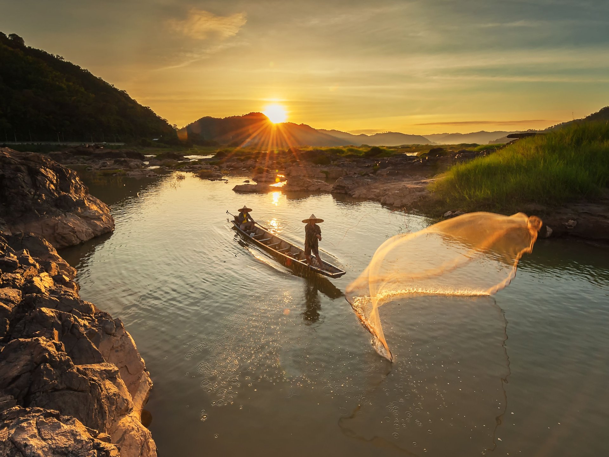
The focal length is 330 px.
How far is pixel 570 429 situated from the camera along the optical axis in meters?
7.02

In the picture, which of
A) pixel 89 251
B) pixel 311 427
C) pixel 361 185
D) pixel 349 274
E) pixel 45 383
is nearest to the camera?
pixel 45 383

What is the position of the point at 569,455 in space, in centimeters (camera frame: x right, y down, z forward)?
(526, 450, 646)

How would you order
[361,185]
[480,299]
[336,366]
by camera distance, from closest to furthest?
[336,366] → [480,299] → [361,185]

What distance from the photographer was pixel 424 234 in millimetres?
21688

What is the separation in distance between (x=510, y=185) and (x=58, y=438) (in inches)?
1081

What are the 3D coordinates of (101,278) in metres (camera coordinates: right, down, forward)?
(-9.26, 2.29, 14.84)

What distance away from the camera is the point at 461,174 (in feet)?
94.3

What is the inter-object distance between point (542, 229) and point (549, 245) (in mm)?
1773

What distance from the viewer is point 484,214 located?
24.7 meters

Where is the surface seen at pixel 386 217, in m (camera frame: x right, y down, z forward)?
(6.80, -0.88, 26.91)

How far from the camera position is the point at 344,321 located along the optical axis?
11.5 metres

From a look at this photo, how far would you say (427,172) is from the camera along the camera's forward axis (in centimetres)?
4734

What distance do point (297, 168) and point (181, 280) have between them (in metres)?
44.3

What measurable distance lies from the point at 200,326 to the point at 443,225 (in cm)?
1936

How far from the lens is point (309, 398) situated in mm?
7914

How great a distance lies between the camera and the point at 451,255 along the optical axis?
1722cm

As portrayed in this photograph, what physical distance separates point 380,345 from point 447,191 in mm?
22708

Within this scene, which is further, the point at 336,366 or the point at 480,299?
the point at 480,299

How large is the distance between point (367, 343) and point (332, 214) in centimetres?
1918

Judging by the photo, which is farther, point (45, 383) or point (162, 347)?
point (162, 347)

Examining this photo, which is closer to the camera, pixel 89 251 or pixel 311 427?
pixel 311 427

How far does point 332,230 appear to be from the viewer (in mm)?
23109
